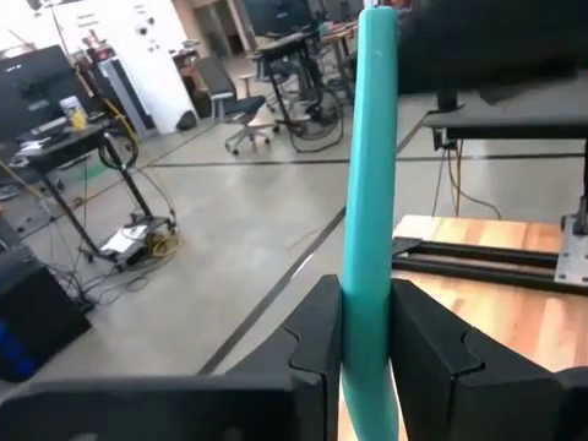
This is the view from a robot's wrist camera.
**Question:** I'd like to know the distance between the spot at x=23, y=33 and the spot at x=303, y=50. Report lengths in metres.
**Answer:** 3.34 meters

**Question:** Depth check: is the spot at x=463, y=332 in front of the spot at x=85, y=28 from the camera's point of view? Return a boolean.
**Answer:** True

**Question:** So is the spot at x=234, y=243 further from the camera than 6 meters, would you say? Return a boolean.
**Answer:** False

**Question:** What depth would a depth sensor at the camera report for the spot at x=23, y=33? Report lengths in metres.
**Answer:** 4.81 meters

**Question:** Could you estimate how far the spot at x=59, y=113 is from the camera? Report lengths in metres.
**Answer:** 2.77 meters

